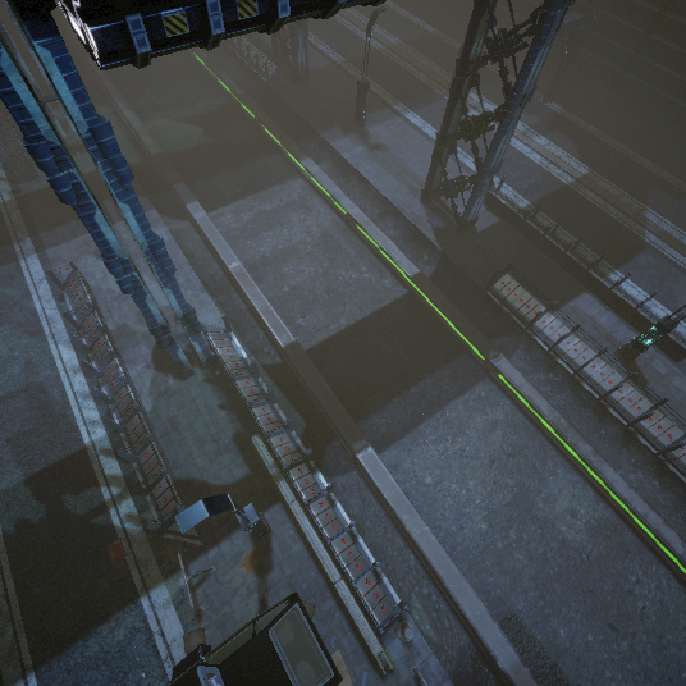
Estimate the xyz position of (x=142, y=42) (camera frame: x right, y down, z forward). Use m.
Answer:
(-3.27, -4.90, 6.32)

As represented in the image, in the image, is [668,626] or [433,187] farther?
[433,187]

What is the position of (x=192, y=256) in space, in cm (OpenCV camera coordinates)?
(-699, -404, 1861)

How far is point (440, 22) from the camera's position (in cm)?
2923

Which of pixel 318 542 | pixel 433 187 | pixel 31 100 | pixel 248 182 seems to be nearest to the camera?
pixel 31 100

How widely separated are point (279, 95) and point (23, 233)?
16108 mm

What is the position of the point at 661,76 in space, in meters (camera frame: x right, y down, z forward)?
(16.22, -13.67, 20.54)

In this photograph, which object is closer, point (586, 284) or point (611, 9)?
point (586, 284)

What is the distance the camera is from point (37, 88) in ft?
57.8

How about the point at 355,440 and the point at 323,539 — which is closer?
the point at 323,539

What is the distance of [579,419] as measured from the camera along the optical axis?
52.7 ft

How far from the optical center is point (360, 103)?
21.9 metres

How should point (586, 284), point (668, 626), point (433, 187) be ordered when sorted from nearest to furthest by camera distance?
point (668, 626) < point (586, 284) < point (433, 187)

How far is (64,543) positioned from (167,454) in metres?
3.58

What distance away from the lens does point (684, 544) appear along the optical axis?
13765 millimetres

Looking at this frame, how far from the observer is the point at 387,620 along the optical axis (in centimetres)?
1143

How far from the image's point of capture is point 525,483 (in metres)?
15.1

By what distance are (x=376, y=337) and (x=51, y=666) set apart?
14.2 meters

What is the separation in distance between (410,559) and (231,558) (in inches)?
221

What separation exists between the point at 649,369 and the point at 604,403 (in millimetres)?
2753

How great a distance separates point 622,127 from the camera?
2331cm

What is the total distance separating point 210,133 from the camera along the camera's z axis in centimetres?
2390

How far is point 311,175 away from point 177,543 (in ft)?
58.6
